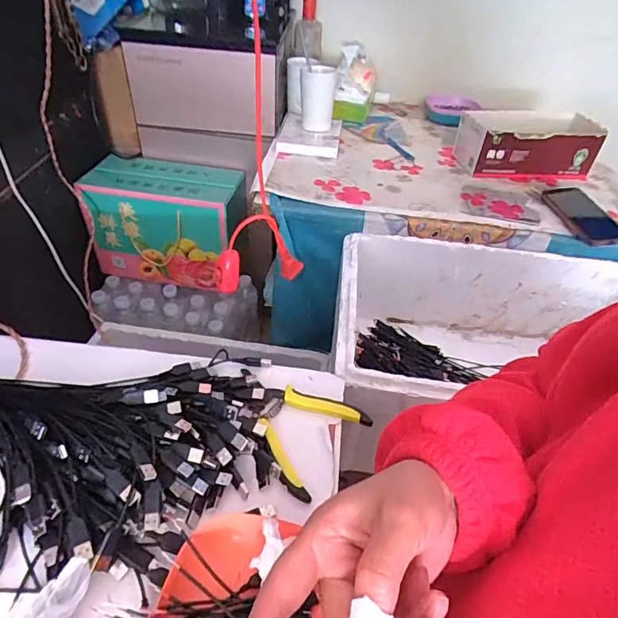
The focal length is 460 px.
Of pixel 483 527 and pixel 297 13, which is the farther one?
pixel 297 13

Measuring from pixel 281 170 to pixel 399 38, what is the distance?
40.8cm

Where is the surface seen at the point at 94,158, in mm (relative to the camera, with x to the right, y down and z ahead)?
(-446, -313, 952)

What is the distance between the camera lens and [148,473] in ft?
1.259

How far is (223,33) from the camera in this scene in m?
0.998

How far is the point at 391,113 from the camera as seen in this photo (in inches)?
45.40

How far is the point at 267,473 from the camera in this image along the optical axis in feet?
1.451

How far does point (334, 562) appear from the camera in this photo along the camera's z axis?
0.244 meters

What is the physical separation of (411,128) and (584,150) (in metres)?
0.374

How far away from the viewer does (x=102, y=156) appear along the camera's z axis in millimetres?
964

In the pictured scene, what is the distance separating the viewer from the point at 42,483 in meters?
0.394

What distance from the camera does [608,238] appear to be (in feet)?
2.519

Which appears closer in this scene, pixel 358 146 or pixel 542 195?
pixel 542 195

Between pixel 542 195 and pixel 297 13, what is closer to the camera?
pixel 542 195

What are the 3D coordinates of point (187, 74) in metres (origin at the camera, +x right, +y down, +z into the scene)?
(-0.235, -0.455, 0.886)

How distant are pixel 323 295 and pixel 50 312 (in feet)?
1.775

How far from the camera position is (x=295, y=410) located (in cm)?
50.9

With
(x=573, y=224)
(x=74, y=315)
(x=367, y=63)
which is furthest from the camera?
(x=367, y=63)

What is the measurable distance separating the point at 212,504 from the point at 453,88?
1.140m

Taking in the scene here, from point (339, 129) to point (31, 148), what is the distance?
24.07 inches

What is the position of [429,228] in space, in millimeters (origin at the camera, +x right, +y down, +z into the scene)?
(210, -141, 799)

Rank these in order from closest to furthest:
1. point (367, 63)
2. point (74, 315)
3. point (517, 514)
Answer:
point (517, 514) < point (74, 315) < point (367, 63)

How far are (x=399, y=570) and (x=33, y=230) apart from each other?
0.832 meters
